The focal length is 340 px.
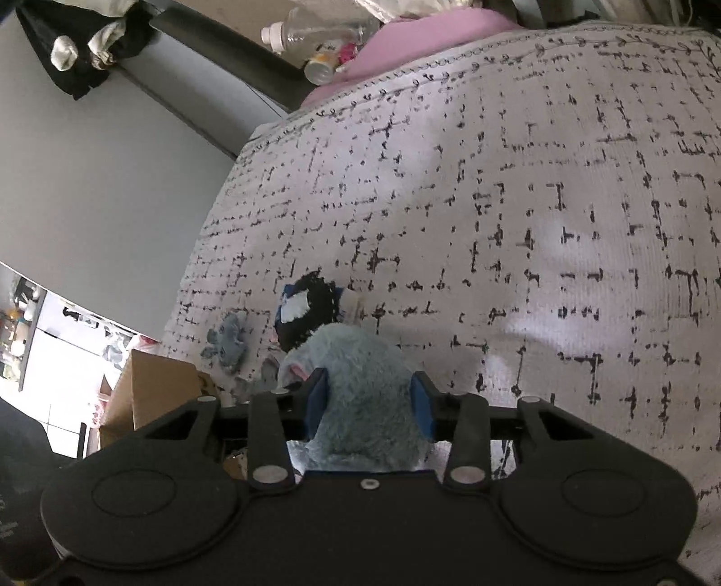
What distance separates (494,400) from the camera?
0.15 metres

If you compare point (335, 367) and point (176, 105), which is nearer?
point (335, 367)

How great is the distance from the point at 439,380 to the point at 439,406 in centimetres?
8.8

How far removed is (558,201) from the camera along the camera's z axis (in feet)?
0.57

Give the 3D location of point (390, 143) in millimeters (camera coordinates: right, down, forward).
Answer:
(19, -146, 297)

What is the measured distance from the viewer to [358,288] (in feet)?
0.83

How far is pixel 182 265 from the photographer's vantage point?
1.30m

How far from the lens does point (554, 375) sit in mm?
142

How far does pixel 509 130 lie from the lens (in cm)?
21.7

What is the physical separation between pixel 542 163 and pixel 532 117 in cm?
5.1

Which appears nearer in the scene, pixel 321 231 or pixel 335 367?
pixel 335 367

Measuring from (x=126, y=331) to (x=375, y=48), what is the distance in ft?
4.87

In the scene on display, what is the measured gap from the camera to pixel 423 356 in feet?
0.63

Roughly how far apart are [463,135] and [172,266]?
1.38m

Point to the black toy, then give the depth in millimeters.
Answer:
(306, 315), 220 millimeters

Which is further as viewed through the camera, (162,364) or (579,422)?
(162,364)

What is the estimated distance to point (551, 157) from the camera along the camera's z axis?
0.624 ft

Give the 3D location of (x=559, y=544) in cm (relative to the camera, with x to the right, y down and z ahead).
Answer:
(2.8, 3.7, 3.4)
